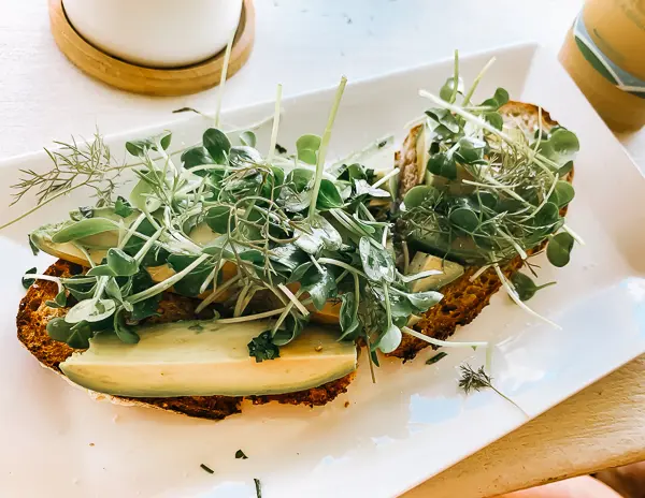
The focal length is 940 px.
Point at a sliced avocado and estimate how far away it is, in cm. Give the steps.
Location: (206, 362)
Opposite edges: (60, 366), (355, 357)
Span in the image = √((355 - 60)² + (366 - 357)²) = 295 px
Real span ≈ 9.5 cm
Distance from the camera = focal length × real span / span in the image = 940 × 9.5 / 295 = 30.3 cm
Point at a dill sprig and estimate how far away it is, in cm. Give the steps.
Location: (481, 383)
Opposite edges: (459, 369), (528, 414)
Span in the image = √((528 - 459)² + (414 - 369)²) = 82 px
Real span ≈ 2.9 cm
Distance from the camera = focal length × real span / span in the image = 940 × 2.9 / 82 = 33.2 cm
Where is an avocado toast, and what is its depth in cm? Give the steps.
Location: (288, 259)
Opposite edges: (17, 323), (568, 190)
Span in the image = √((568 - 17)² + (323 - 190)²) = 567 px
Real span ≈ 18.8 cm
Distance from the camera = focal length × real span / span in the image = 940 × 18.8 / 567 = 31.2 cm
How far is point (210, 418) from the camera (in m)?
0.322
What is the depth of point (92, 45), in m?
0.387
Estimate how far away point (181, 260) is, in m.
0.303
